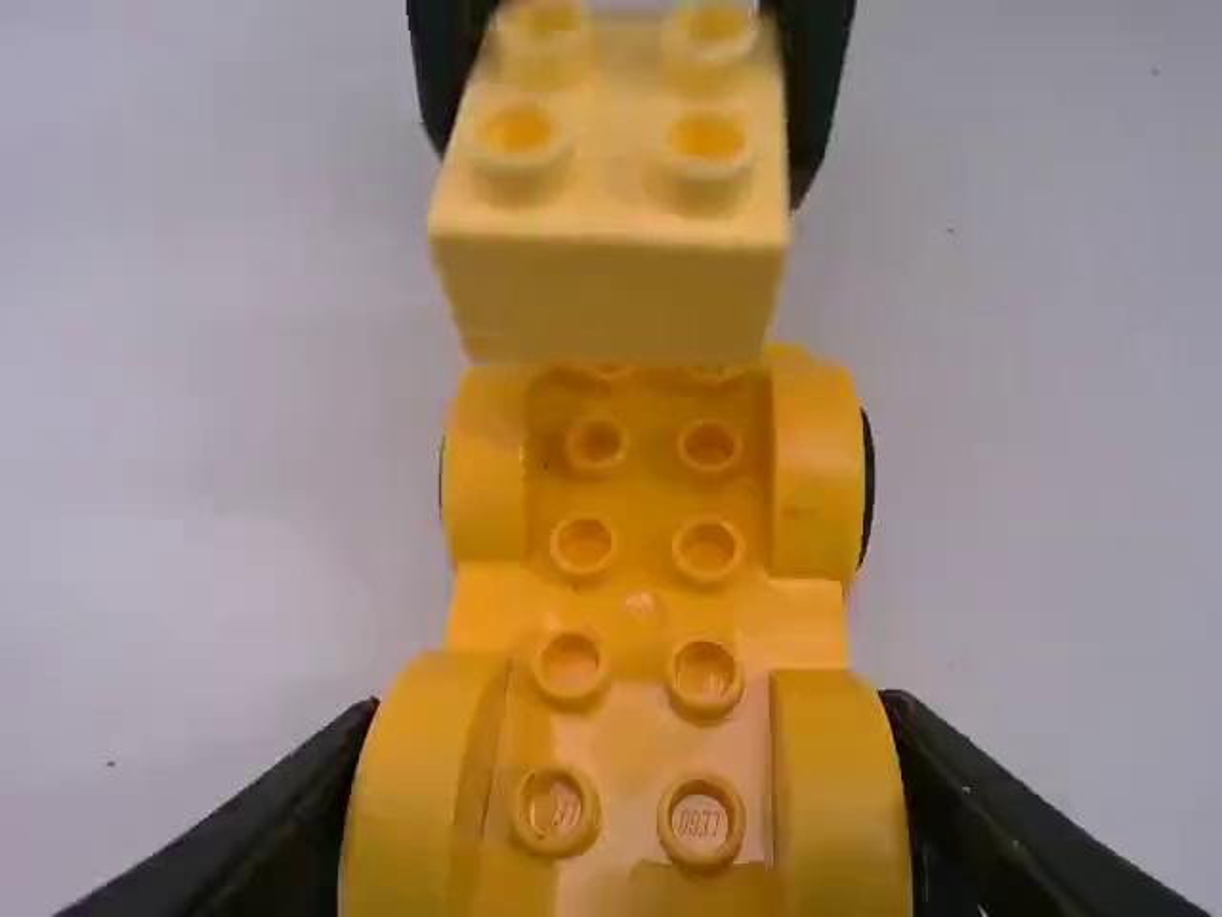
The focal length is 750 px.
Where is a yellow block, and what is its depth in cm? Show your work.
Pixel: (608, 218)
Endpoints: (438, 179), (788, 185)
Span in pixels = sqrt((788 - 438)^2 + (185 - 179)^2) = 350 px
True span ≈ 3.2 cm
Distance from the camera = focal length * true span / span in pixels = 750 * 3.2 / 350 = 6.9 cm
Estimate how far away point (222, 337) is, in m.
0.156
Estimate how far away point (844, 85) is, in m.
0.197
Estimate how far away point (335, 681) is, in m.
0.114
